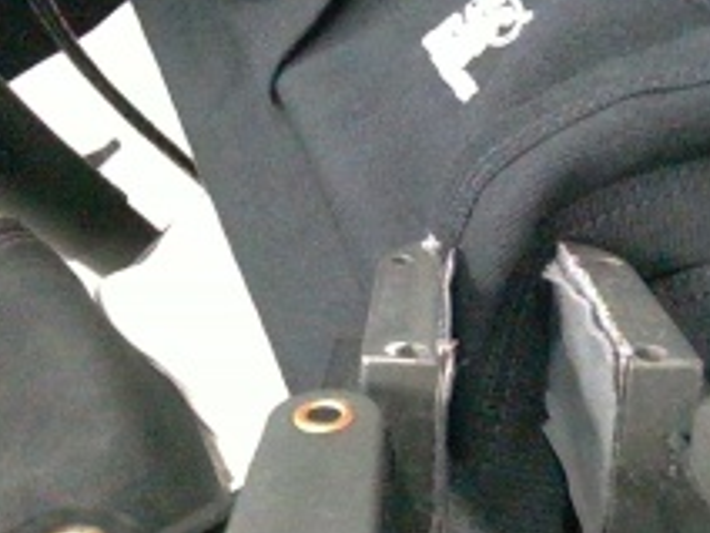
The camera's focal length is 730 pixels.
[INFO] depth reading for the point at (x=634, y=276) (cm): 9
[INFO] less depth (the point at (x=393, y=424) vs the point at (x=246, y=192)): point at (x=393, y=424)
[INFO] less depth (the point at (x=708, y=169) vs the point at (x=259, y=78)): point at (x=708, y=169)
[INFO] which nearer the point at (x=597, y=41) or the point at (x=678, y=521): point at (x=678, y=521)
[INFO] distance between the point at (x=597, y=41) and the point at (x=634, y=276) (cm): 7
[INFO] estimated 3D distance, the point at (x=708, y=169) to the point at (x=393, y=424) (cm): 5
